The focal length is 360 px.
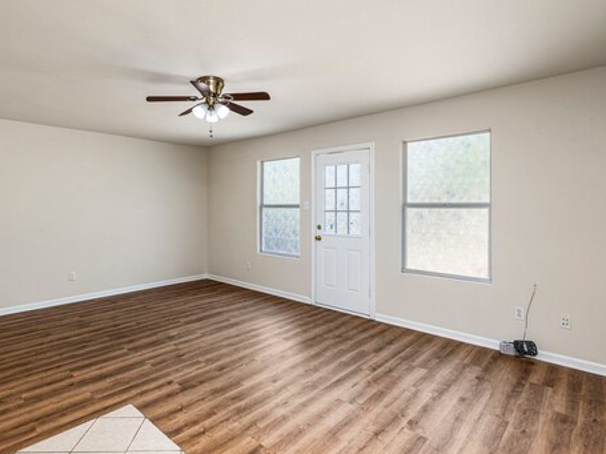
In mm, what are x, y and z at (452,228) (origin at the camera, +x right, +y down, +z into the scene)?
(1564, -1, 3973)

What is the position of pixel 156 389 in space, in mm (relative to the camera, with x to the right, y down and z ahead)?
(-1127, 1227, 2686)

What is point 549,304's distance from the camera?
11.3 feet

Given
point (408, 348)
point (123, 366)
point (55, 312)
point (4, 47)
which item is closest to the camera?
point (4, 47)

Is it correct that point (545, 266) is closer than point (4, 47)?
No

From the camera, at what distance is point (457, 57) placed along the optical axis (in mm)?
2784

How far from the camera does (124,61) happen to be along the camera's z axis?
8.51 ft

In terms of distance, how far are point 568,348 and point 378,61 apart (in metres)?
2.94

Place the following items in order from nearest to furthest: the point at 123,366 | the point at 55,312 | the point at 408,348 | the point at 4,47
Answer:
the point at 4,47
the point at 123,366
the point at 408,348
the point at 55,312

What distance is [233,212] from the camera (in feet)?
20.5

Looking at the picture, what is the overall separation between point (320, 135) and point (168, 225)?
3.12 metres

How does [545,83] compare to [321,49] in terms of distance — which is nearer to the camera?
[321,49]

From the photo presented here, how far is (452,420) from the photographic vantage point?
2487 mm

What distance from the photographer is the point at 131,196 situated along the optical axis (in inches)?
218

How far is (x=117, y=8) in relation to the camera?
1.89 m

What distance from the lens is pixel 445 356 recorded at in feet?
11.5

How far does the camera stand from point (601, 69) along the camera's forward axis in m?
3.10

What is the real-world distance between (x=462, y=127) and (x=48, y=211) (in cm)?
532

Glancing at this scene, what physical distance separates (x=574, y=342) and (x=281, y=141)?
161 inches

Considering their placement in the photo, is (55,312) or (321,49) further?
(55,312)

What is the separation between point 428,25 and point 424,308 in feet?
9.59

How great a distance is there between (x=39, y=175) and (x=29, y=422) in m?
3.57

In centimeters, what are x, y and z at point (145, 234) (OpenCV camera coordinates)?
(-267, 12, 578)
